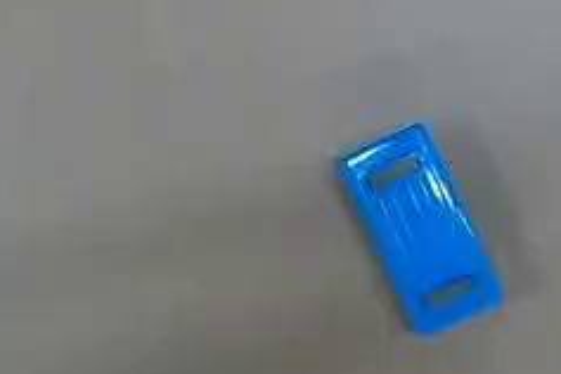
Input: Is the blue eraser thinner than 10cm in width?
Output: Yes.
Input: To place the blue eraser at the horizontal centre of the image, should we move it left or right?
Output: Left.
